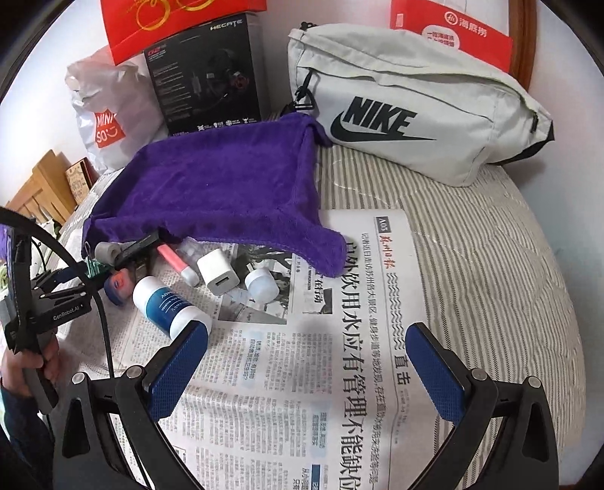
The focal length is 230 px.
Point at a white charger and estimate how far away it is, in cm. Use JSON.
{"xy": [219, 276], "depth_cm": 18.0}
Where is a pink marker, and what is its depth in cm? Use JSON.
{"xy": [166, 252], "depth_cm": 20.8}
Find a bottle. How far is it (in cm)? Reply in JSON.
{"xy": [170, 312], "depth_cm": 15.1}
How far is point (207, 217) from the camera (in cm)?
20.3
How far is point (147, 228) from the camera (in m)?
0.22
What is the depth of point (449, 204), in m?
0.25
